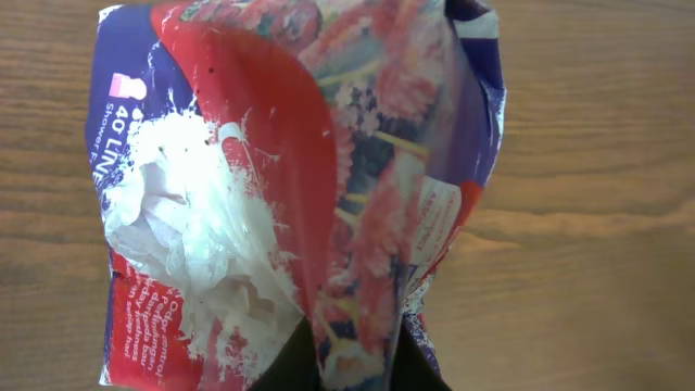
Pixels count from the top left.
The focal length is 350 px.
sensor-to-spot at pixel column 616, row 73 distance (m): 0.277
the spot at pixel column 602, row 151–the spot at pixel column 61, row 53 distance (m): 0.357
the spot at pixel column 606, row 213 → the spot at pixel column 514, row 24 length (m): 0.155
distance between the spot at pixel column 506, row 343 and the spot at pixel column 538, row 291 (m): 0.040
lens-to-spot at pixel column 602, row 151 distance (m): 0.257
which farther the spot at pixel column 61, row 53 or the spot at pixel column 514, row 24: spot at pixel column 514, row 24
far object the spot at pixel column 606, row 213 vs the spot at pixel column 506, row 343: spot at pixel column 606, row 213
